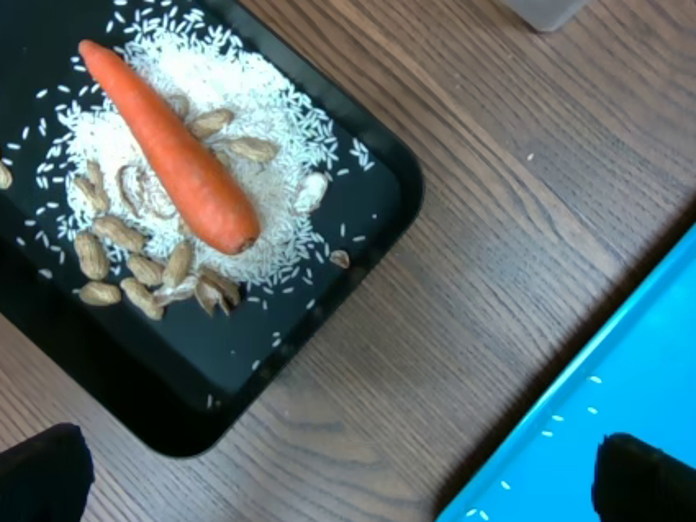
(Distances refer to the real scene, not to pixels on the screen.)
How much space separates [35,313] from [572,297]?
269 mm

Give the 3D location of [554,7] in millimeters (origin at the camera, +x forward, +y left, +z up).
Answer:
(252, -98, 120)

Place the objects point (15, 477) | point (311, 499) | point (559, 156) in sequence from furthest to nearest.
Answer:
1. point (311, 499)
2. point (559, 156)
3. point (15, 477)

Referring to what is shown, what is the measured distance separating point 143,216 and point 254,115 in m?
0.078

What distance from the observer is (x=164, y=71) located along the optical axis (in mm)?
269

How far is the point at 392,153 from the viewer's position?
0.264m

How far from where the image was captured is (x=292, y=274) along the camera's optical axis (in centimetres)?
27.3

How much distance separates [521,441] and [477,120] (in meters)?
0.162

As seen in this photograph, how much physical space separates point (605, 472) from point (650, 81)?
0.226 m

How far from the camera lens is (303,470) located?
28.6cm

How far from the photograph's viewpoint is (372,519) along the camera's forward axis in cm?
28.5

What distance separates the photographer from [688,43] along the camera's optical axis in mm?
251

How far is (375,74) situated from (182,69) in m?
0.097

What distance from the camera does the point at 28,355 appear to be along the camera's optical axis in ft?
0.968

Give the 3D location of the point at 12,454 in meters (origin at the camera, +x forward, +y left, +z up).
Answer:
(0.077, 0.050, -0.029)

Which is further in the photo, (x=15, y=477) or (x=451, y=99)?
(x=451, y=99)

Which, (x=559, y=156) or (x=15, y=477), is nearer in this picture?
(x=15, y=477)

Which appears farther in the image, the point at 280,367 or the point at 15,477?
the point at 280,367

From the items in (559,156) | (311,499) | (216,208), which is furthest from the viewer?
(311,499)

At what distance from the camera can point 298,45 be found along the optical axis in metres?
0.268

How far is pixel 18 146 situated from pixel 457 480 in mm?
293

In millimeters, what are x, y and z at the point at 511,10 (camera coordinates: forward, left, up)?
(258, -79, 121)

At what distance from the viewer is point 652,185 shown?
0.844 ft
